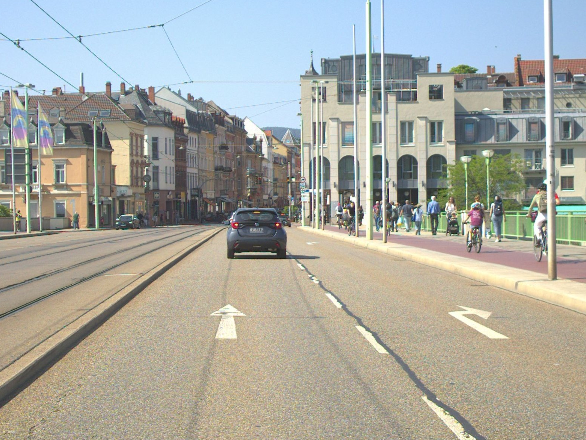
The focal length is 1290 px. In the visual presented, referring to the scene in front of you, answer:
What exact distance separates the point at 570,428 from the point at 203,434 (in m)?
2.49

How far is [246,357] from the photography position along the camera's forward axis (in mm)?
12701

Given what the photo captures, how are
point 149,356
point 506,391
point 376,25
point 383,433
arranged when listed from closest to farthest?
point 383,433
point 506,391
point 149,356
point 376,25

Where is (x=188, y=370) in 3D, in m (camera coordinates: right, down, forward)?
(-0.96, 1.37, 11.74)

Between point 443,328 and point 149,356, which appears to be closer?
point 149,356

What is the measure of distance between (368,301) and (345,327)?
4391 mm

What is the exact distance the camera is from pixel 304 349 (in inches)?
535

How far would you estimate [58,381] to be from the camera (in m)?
10.8

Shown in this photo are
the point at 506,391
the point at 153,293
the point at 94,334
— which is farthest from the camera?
the point at 153,293

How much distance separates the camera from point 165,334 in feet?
49.0

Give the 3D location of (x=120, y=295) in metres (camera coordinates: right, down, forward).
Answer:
(-2.66, 1.16, 19.81)

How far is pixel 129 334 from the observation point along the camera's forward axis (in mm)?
14848

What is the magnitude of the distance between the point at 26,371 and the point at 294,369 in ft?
8.15

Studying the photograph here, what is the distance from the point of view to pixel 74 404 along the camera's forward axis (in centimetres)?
969

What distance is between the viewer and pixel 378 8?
54.6 m

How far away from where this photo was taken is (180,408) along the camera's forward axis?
954 cm

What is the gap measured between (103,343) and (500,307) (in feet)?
24.1

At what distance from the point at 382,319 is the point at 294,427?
27.6ft

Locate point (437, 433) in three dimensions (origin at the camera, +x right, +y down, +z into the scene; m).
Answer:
(0.96, 1.41, 8.63)

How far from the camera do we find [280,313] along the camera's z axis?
58.7 feet

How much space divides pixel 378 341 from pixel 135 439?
20.7 feet

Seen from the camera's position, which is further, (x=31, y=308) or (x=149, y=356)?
(x=31, y=308)
